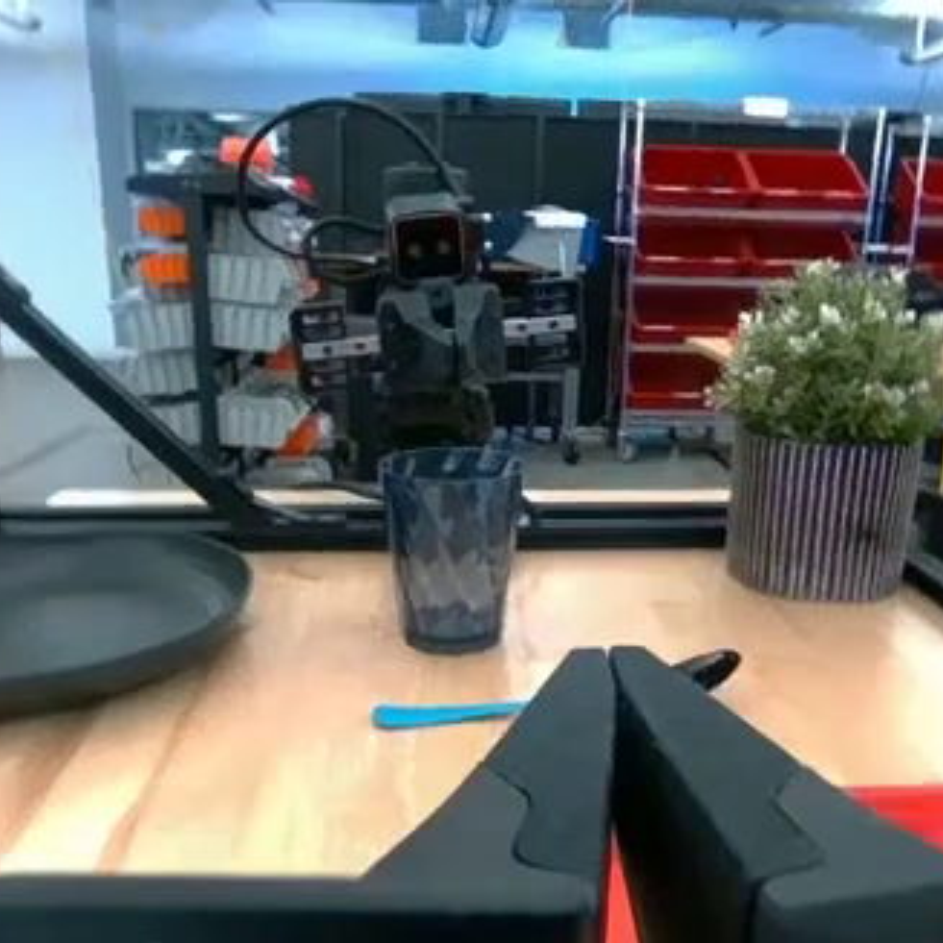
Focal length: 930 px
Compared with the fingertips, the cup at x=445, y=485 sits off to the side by 5.0 centimetres to the left.
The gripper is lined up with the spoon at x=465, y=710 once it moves 3.6 centimetres to the left and 21.7 centimetres down.
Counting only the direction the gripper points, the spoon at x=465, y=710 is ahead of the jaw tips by 34.0 centimetres.
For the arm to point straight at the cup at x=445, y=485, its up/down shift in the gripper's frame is 11.4 centimetres down.
